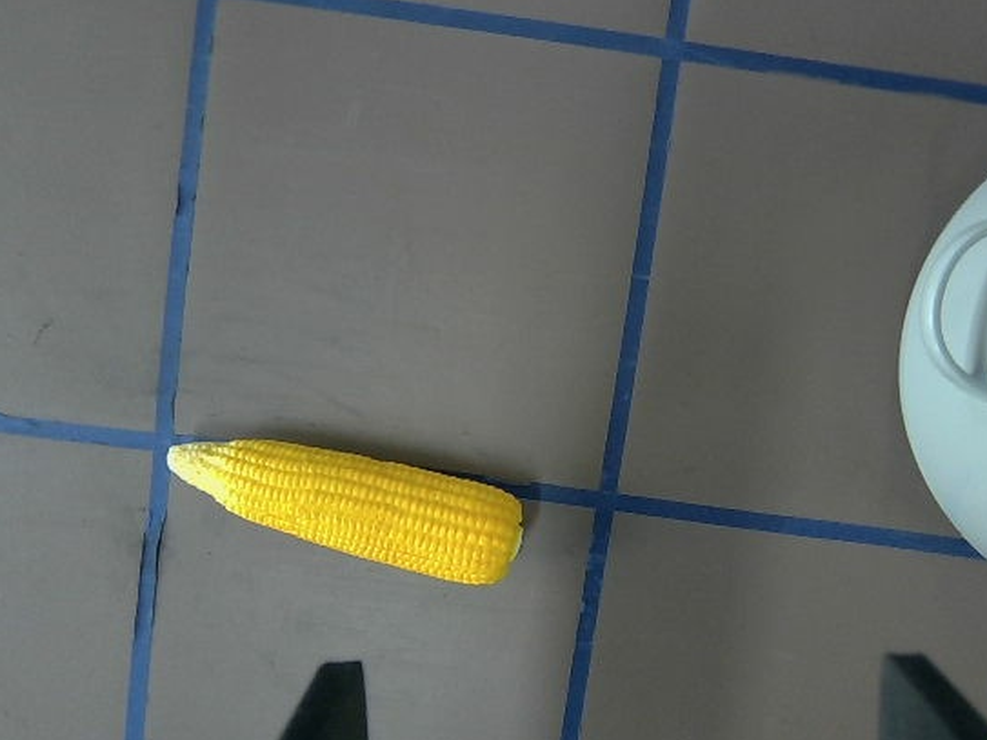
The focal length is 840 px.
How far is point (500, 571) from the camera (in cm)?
42.2
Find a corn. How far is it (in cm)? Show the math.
Position in the image: (413, 519)
Edge pixels: (168, 462), (518, 544)
Span in the image = √((518 - 168)² + (544 - 462)²) = 359 px
Physical span ≈ 18.3 cm
Depth = focal length · physical span / span in the image = 840 · 18.3 / 359 = 42.8 cm
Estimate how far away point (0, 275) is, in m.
0.444
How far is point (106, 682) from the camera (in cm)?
46.6
